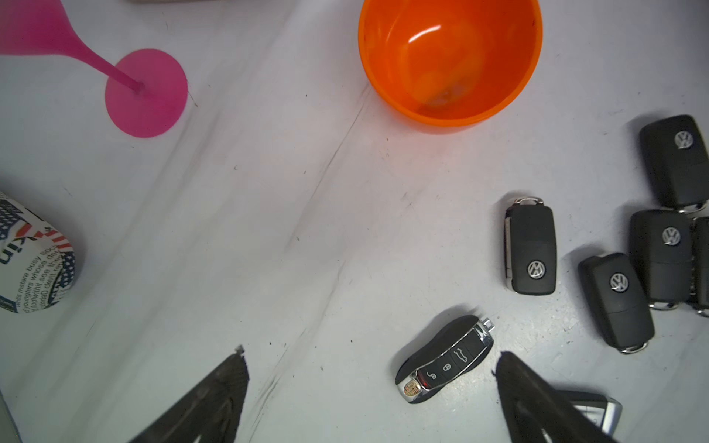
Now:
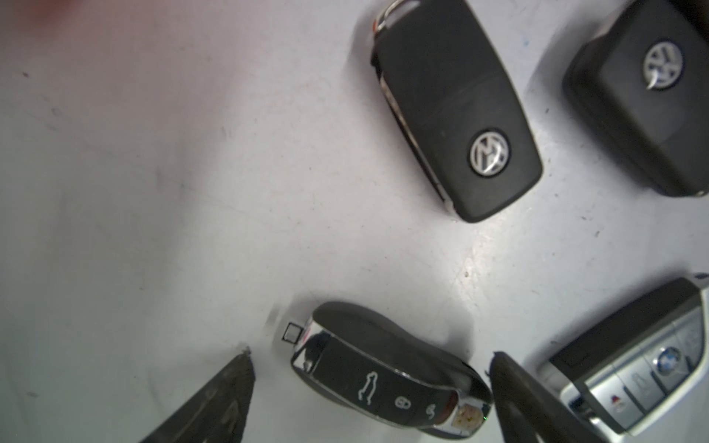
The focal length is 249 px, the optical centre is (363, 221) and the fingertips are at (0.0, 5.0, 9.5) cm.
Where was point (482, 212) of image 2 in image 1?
[522, 289]
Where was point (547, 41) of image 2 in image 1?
[579, 245]
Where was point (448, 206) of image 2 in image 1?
[508, 280]
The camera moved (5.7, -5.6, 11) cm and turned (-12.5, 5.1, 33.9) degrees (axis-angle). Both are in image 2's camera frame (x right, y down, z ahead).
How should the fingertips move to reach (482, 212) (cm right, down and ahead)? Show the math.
In image 1: (522, 289)
Lens distortion: small, but non-square pixels can throw off triangulation
Depth by eye ≈ 7.9 cm
Right of the camera = (x − centre x) × depth / focal length = (482 − 363) × 7.9 / 249 = 3.8 cm
Down from the camera = (y − centre y) × depth / focal length = (212 − 221) × 7.9 / 249 = -0.3 cm
Offset = (right, down, depth) − fingertips = (3.8, -0.3, 7.9) − (0.0, 5.0, 9.5) = (3.8, -5.3, -1.6) cm
Between the fingers? no
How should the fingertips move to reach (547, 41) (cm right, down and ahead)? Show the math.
In image 1: (579, 245)
Lens distortion: small, but non-square pixels can throw off triangulation
Depth by eye ≈ 8.5 cm
Right of the camera ≈ 6.3 cm
Down from the camera ≈ -5.8 cm
Offset = (right, down, depth) − fingertips = (6.3, -5.8, 8.5) − (0.0, 5.0, 9.5) = (6.3, -10.8, -1.0) cm
Between the fingers? no
